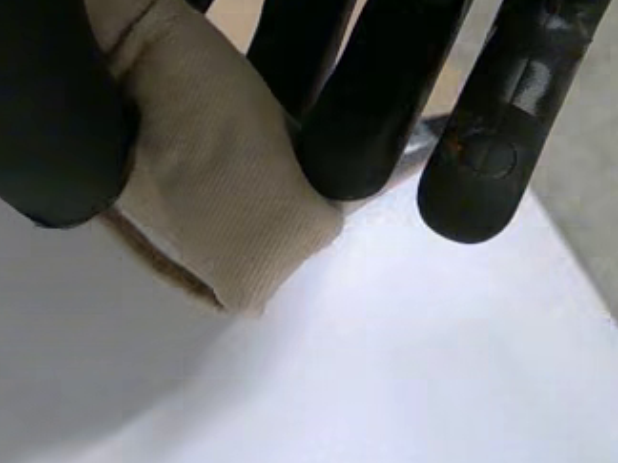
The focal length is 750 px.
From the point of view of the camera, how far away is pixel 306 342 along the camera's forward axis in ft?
0.779

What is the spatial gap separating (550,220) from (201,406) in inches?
17.57

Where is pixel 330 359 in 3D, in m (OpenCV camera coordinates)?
(0.007, 0.041, 0.243)

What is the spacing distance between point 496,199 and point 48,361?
100 millimetres

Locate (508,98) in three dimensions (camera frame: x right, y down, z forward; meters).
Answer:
(0.031, -0.021, 0.120)

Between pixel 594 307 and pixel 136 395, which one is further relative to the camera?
pixel 594 307

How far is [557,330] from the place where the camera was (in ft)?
1.465

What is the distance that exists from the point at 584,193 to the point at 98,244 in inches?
18.00

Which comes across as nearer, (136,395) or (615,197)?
(136,395)

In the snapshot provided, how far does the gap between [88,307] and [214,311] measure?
0.044 m

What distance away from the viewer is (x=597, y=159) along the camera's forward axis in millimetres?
559

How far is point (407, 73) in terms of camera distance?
0.409 feet

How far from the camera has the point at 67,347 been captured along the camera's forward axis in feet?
0.539

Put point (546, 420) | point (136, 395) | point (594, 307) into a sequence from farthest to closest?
point (594, 307) > point (546, 420) > point (136, 395)

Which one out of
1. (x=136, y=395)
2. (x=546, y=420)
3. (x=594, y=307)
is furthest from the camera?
(x=594, y=307)

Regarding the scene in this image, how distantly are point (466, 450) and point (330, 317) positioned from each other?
0.251 ft

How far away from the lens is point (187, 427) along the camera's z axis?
180 mm

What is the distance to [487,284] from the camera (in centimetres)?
39.3

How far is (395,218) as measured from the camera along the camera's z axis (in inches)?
13.48

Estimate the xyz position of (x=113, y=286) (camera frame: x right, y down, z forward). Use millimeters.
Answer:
(-49, 14, 185)

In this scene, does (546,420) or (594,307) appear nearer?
(546,420)

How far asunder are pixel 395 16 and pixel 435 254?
24.0cm

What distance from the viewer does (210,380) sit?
19.5 centimetres
